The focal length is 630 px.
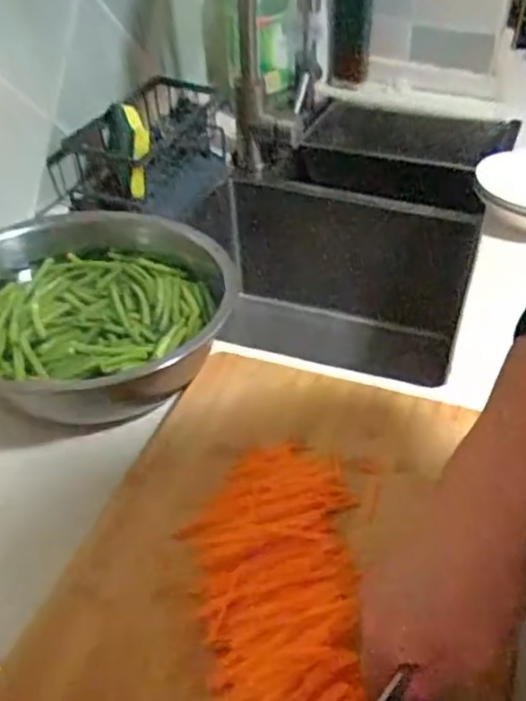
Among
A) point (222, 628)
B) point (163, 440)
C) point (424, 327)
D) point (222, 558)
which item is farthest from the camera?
point (424, 327)

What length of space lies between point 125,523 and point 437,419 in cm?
26.9

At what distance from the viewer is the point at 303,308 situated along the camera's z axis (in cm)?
102.7

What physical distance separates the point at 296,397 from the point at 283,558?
0.177 meters

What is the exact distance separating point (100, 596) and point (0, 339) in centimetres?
26.1

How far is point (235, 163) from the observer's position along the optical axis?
972 mm

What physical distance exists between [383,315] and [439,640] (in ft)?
2.264

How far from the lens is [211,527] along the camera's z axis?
1.434 feet

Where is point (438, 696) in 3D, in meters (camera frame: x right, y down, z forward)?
(0.099, 0.197, 0.329)

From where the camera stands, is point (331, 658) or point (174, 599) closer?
point (331, 658)

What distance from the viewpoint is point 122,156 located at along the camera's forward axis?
714 millimetres

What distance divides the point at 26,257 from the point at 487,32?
1039 mm

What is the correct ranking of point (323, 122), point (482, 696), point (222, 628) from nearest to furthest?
point (482, 696)
point (222, 628)
point (323, 122)

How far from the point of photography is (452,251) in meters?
0.896

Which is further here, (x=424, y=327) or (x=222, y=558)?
(x=424, y=327)

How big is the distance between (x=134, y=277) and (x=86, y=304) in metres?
0.055

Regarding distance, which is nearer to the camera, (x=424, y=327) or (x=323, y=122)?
(x=424, y=327)

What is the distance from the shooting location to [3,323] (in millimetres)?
592

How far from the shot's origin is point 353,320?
100.6 cm

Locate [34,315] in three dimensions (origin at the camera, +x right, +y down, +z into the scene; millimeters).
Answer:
(-199, -26, 598)

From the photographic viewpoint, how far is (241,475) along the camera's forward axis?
1.554 ft

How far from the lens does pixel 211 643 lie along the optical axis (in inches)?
14.68

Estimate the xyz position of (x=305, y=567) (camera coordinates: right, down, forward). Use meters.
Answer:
(0.028, 0.144, 0.402)
